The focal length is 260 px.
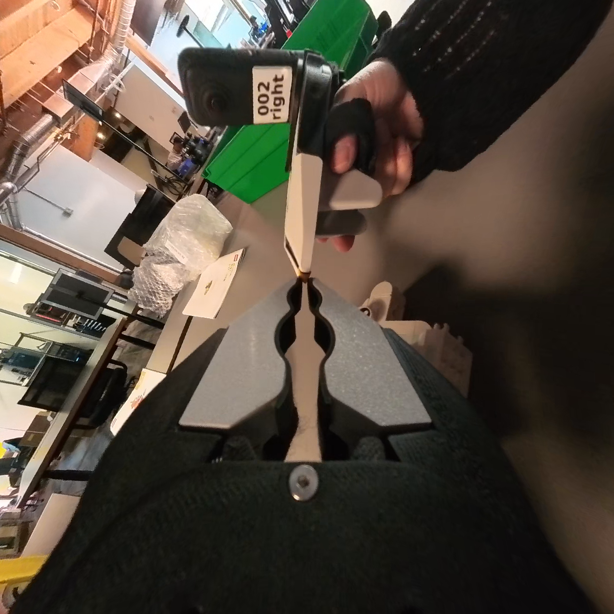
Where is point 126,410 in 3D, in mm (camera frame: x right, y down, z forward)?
(-353, 202, 503)

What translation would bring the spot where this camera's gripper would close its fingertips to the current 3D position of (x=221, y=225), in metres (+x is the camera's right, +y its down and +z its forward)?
(-0.168, -0.145, 0.354)

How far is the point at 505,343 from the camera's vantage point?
0.124 m

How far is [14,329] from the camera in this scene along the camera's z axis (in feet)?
15.187

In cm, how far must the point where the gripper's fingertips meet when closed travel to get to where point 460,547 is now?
12.5

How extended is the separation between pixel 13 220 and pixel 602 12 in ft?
22.944

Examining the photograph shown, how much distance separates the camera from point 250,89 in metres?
0.194

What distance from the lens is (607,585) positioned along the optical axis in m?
0.079

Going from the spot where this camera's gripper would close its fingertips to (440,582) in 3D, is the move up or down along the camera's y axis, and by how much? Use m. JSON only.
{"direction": "down", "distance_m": 0.057}

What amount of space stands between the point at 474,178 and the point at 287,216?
13.5 centimetres

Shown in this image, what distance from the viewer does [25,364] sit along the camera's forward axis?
4.758 metres

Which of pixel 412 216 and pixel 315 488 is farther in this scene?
pixel 412 216

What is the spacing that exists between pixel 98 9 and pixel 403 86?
7.652 meters

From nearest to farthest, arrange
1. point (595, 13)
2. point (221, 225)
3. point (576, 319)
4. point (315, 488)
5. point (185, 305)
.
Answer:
1. point (315, 488)
2. point (576, 319)
3. point (595, 13)
4. point (221, 225)
5. point (185, 305)

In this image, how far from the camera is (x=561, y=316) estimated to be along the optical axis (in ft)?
0.376

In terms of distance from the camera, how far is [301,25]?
39.3cm

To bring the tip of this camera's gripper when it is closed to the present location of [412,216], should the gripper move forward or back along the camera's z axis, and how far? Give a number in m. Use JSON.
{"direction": "forward", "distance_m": 0.052}

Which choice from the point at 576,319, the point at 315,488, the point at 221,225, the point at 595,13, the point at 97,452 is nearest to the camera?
the point at 315,488

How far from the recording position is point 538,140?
157 mm

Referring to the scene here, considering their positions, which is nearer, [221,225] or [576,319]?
[576,319]

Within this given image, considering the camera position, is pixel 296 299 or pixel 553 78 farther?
pixel 553 78

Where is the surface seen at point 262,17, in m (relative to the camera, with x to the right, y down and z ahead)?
(-0.804, -5.220, 4.644)

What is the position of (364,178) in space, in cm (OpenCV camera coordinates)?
(3.6, -8.1, 16.2)

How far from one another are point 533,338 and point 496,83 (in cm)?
17.5

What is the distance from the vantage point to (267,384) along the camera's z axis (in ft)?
0.244

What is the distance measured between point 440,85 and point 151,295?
604 millimetres

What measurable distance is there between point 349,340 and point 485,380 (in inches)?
3.21
